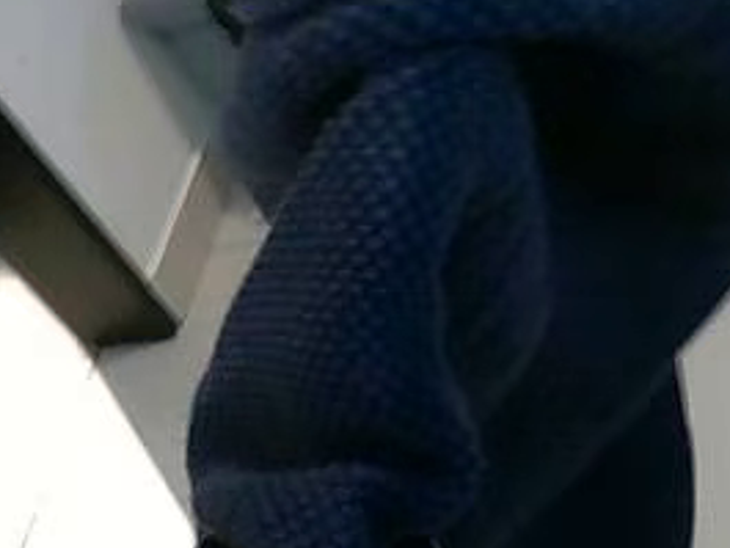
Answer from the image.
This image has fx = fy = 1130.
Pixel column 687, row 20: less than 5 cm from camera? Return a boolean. false
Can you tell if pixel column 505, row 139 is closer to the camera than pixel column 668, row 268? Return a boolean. true
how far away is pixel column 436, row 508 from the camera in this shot ~8 cm
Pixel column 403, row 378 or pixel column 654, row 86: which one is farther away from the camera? pixel column 654, row 86
